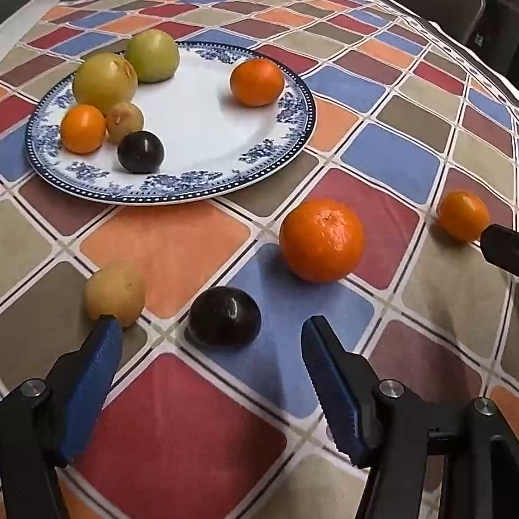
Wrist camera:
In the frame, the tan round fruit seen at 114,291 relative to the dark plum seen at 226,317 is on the left.
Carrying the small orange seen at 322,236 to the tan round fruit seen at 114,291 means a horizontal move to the left in the frame.
